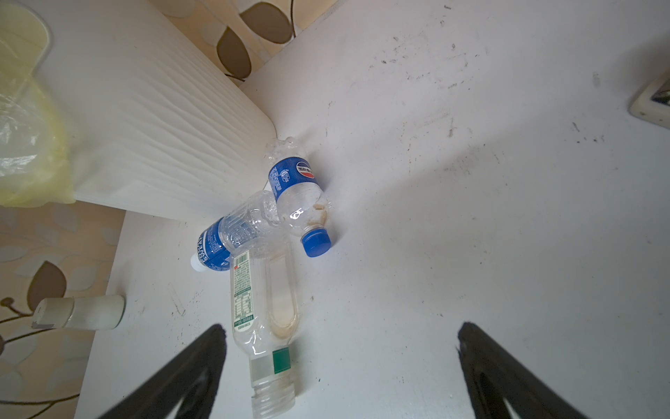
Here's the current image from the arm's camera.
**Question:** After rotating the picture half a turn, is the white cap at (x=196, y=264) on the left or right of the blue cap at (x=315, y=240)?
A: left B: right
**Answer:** B

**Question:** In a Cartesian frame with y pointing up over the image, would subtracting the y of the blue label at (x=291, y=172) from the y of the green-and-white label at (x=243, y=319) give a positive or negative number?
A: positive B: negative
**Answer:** B

